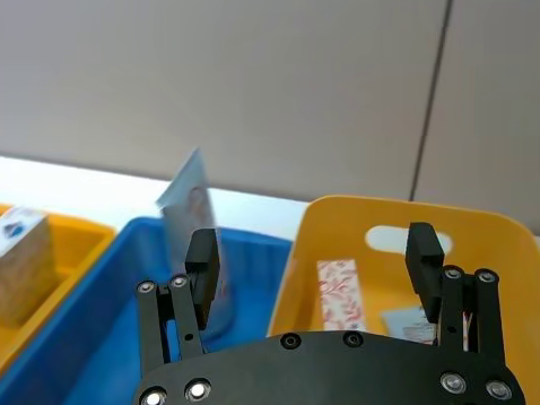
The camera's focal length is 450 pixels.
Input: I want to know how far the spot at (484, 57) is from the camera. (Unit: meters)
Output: 0.448 meters.
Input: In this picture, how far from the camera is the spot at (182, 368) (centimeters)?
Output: 11.5 centimeters.
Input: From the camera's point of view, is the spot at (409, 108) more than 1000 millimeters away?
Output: Nope.
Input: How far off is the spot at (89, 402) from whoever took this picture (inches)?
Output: 14.8 inches.
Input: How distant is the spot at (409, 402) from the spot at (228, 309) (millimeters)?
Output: 333 millimeters.
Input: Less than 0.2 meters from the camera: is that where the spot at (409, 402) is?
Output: Yep.
